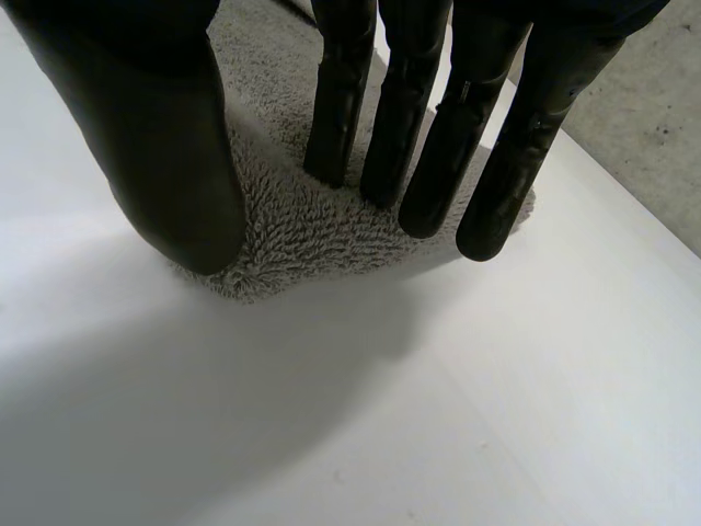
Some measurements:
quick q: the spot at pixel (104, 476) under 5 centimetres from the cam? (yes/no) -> No.
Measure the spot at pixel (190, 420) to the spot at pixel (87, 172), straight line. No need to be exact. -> 0.09 metres.
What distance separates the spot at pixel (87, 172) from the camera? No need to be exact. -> 0.14 metres.
